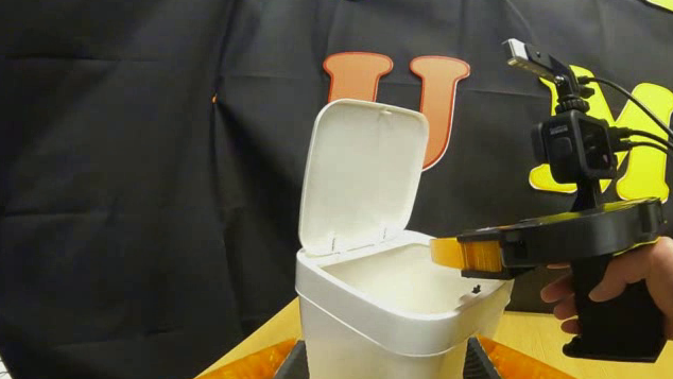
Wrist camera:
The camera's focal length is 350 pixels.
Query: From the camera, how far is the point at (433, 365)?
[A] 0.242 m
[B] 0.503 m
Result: [A]
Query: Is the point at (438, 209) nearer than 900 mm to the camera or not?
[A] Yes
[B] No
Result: [A]
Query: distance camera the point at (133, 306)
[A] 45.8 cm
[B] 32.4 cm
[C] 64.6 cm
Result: [C]
